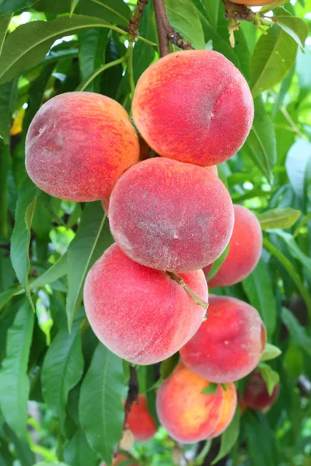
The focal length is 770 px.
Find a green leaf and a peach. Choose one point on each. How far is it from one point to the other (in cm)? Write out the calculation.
Green leaf: at (23, 233), depth ≈ 52.7 cm
Peach: at (141, 307), depth ≈ 45.4 cm
Offset in the image plane ≈ 9.3 cm
Depth offset = 52.7 − 45.4 = 7.3 cm
Total distance = √(offset in the image plane² + depth offset²) = √(9.3² + 7.3²) = 11.8 cm
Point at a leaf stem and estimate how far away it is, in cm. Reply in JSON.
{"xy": [188, 290], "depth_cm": 46.2}
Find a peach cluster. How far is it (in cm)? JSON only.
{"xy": [162, 227], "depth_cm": 42.5}
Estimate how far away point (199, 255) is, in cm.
43.5
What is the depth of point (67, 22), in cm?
53.7
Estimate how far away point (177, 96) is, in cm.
43.8
